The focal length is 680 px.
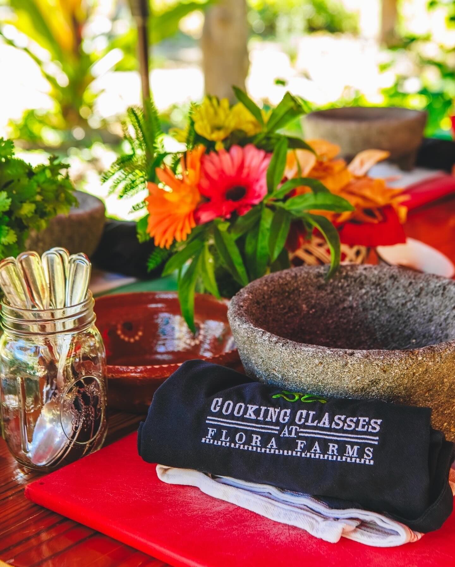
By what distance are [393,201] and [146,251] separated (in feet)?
1.35

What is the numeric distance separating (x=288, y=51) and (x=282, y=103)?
6606 millimetres

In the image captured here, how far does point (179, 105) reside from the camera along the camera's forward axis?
5.01m

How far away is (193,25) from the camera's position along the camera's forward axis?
8.02 meters

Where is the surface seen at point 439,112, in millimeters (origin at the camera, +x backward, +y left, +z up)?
(-2326, -730, 587)

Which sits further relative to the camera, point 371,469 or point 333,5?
point 333,5

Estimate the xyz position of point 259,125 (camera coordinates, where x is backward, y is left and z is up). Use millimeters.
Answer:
(-808, -39, 189)

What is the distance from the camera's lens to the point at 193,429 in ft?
1.70

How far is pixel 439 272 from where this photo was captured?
3.39 ft

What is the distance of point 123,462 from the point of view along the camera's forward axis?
1.94ft

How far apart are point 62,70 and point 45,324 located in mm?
4204

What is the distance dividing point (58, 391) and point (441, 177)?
1.27 metres

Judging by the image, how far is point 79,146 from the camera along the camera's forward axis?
4230mm

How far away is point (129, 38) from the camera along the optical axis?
4.45 meters

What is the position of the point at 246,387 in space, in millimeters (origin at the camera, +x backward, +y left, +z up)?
(-538, -15, -83)

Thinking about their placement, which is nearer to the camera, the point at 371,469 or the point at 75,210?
the point at 371,469

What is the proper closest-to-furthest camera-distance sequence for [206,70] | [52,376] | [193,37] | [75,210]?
[52,376], [75,210], [206,70], [193,37]

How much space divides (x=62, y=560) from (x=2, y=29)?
15.4 ft

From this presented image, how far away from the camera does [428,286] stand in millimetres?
662

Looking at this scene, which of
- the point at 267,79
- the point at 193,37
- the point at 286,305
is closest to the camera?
the point at 286,305

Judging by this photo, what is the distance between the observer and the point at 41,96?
4.77 meters

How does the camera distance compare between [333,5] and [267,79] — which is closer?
[267,79]

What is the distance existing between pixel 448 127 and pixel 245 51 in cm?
137
